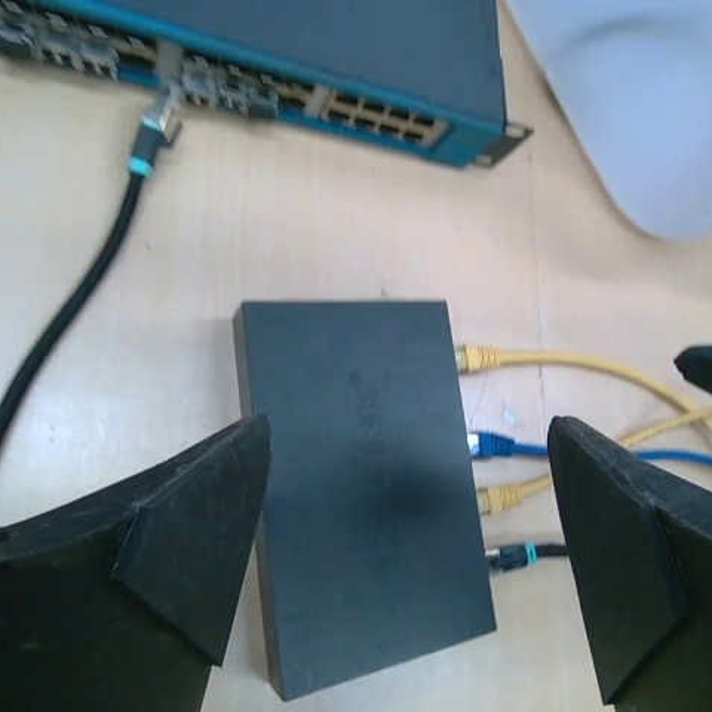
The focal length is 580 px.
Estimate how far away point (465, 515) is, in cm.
26.4
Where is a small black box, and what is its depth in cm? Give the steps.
Pixel: (374, 570)
Edges: (341, 303), (384, 666)
Span in the image = √((384 − 341)² + (666 − 303)²) = 366 px
Physical span ≈ 15.2 cm
Depth = focal length × physical span ÷ span in the image = 580 × 15.2 ÷ 366 = 24.1 cm
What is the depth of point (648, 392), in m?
0.371
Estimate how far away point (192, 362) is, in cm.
24.6
